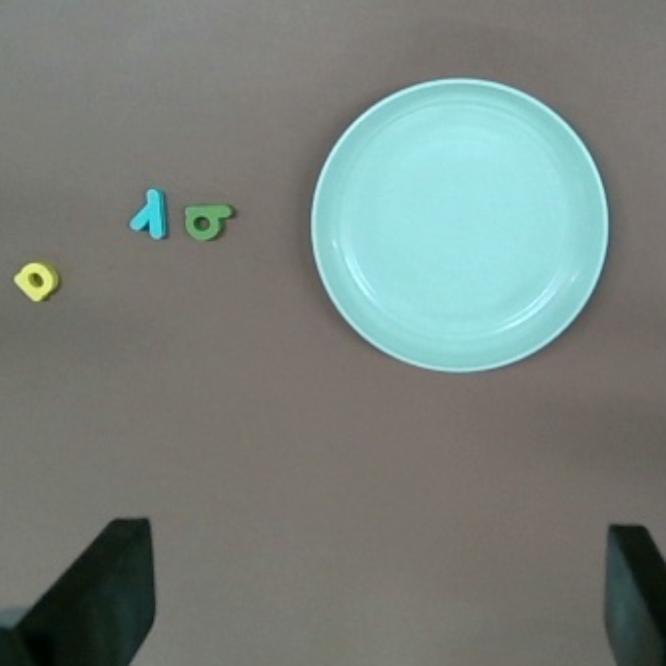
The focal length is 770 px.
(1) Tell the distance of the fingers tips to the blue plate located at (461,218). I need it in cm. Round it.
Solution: Looks like 38 centimeters.
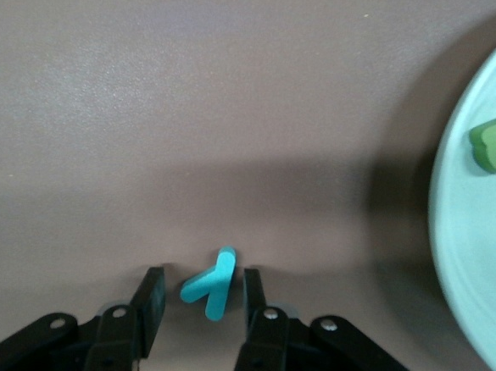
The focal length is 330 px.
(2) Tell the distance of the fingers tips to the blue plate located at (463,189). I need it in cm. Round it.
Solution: Looks like 13 centimeters.
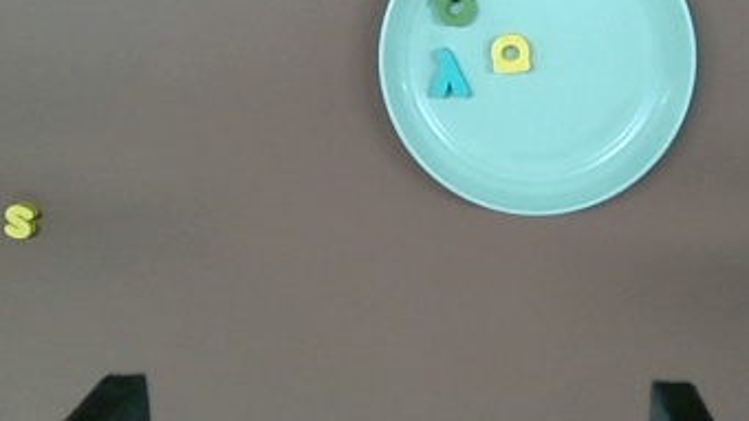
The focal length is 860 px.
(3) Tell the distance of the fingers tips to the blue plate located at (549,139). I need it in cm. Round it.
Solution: Looks like 41 centimeters.
